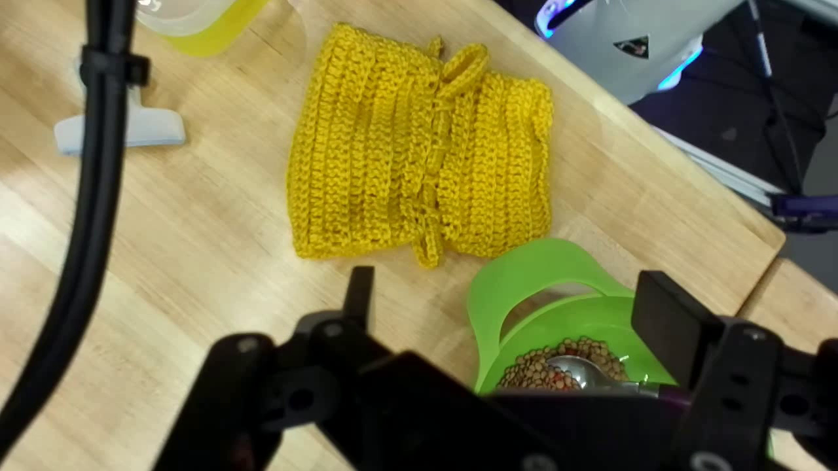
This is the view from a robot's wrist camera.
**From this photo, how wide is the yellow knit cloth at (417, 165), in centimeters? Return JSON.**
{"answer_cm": 18.9}

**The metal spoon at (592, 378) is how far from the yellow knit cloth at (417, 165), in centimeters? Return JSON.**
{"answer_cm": 20.5}

